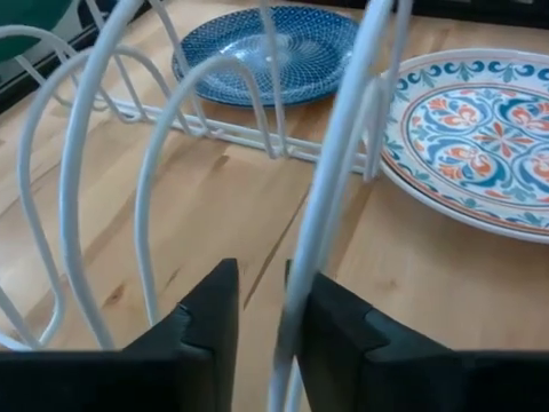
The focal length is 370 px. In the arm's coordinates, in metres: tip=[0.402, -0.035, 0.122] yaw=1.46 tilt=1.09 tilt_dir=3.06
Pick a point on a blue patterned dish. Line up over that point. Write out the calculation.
Blue patterned dish: at (315, 33)
Where the gripper would land: (260, 397)
Gap right in the picture ≈ 0.089 m
Gap up in the picture ≈ 0.394 m
Picture right, in the arm's axes = (cos(yaw), sin(yaw)) = (cos(1.46), sin(1.46)) = (0.111, 0.994)
Picture up, in the arm's axes = (-sin(yaw), cos(yaw)) = (-0.994, 0.111)
Move = gap right · picture right + gap up · picture up = 0.089 · (0.111, 0.994) + 0.394 · (-0.994, 0.111) = (-0.382, 0.132) m
Goal = tip + move = (0.402, -0.035) + (-0.382, 0.132) = (0.020, 0.097) m
Length of the move = √((-0.382)² + 0.132²) = 0.404 m
Already lined up (within 0.02 m)? 0.404 ≥ 0.02, so no
